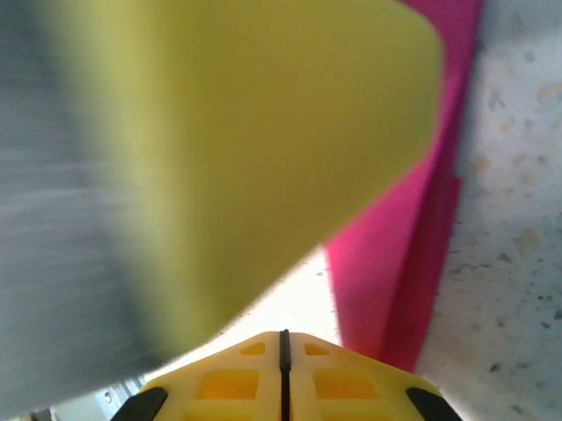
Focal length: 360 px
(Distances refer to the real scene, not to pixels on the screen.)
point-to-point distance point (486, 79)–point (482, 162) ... 0.6 inches
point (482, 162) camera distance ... 2.9 inches
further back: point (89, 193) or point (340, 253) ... Point (340, 253)
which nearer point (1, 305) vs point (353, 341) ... Point (1, 305)
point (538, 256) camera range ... 2.7 inches
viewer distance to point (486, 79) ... 2.8 inches
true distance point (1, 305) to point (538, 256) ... 3.3 inches
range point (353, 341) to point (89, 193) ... 3.8 inches
